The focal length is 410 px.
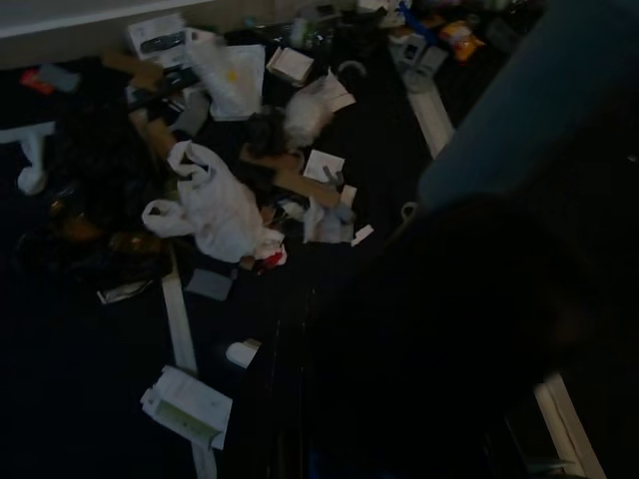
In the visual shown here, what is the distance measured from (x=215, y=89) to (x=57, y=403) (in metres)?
0.582

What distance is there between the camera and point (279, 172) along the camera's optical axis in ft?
2.450

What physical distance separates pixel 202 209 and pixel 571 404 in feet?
2.289

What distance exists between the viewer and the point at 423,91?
0.824m

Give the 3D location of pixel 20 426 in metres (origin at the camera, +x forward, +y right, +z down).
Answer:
(0.618, -0.460, 0.285)

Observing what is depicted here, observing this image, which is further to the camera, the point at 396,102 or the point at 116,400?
the point at 396,102

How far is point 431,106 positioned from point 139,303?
0.659 m

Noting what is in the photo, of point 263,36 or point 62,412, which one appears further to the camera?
point 263,36

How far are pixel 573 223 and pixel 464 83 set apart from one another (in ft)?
1.135

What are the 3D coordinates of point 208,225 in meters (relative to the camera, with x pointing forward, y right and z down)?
(0.675, -0.190, -0.023)

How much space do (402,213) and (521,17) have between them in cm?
52.0

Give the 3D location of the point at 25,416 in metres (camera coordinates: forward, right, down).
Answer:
(0.622, -0.456, 0.272)

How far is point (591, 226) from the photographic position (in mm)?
760

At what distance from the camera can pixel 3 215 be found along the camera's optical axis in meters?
0.698

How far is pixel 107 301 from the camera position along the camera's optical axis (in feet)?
2.215

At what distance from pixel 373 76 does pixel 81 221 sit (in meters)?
0.601

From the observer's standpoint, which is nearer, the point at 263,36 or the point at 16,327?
the point at 16,327

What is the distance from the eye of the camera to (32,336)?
652mm

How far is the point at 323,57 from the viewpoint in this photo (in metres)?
0.836

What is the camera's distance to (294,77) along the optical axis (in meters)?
0.809

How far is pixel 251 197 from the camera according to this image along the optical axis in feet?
2.349
